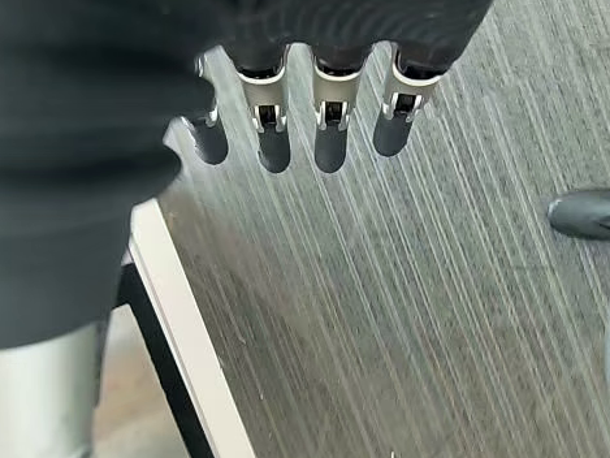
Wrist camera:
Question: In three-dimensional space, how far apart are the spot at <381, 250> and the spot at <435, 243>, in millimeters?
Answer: 91

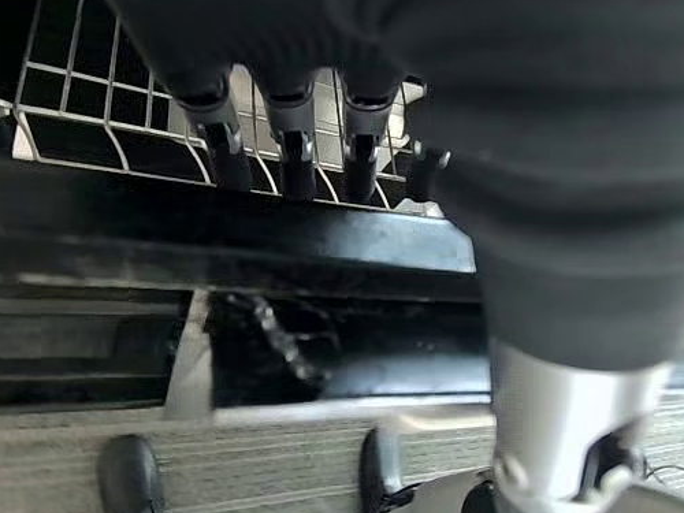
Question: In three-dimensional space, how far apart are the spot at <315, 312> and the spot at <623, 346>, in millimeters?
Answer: 69

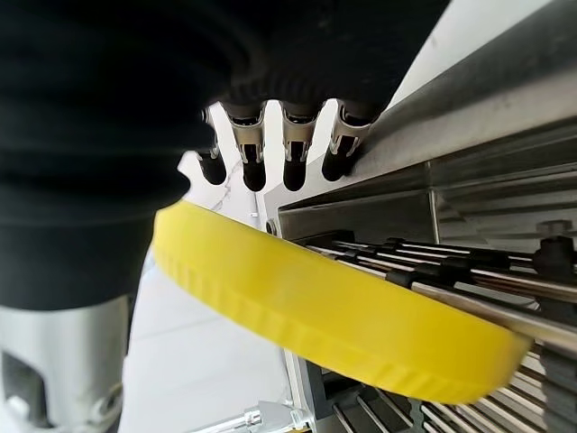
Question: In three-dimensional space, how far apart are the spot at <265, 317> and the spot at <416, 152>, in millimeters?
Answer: 87

